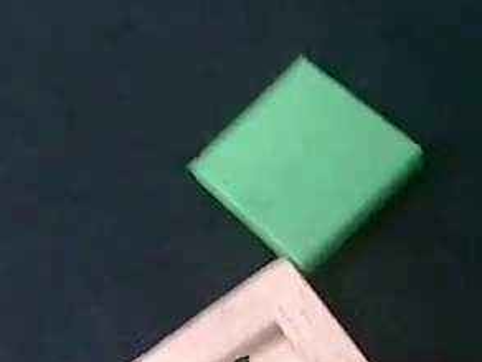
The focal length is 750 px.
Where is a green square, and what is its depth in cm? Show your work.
Position in the image: (307, 162)
Edge pixels: (245, 224), (365, 104)
Span in the image = sqrt((365 - 245)^2 + (224 - 104)^2) = 170 px
Physical span: about 3.6 cm
Depth = focal length * physical span / span in the image = 750 * 3.6 / 170 = 15.9 cm
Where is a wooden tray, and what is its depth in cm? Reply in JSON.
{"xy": [337, 357], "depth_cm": 14.8}
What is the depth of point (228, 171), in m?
0.162
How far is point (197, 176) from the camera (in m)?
0.165
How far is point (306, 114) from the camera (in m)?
0.161
